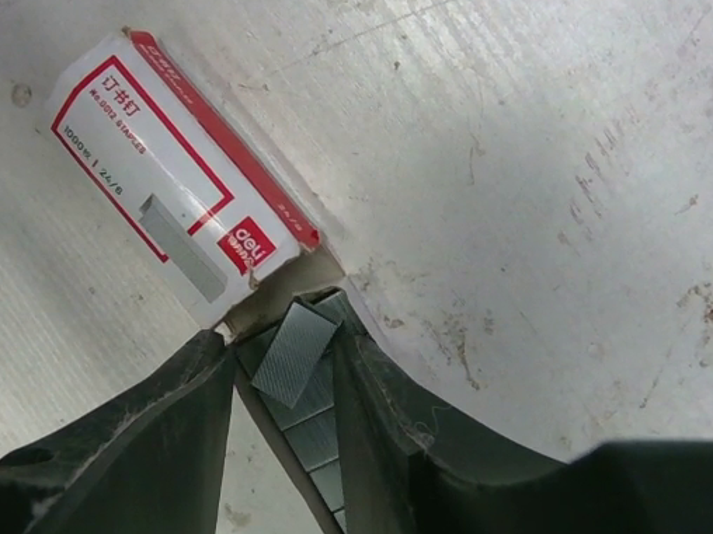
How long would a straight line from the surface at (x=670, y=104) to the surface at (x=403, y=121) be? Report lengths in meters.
0.057
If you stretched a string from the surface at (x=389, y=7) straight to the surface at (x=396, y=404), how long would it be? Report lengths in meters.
0.094
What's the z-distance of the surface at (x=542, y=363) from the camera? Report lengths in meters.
0.152
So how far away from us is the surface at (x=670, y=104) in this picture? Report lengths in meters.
0.137
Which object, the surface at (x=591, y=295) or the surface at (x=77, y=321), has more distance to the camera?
surface at (x=77, y=321)
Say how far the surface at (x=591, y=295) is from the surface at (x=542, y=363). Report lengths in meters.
0.020
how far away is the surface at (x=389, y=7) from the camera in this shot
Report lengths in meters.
0.142
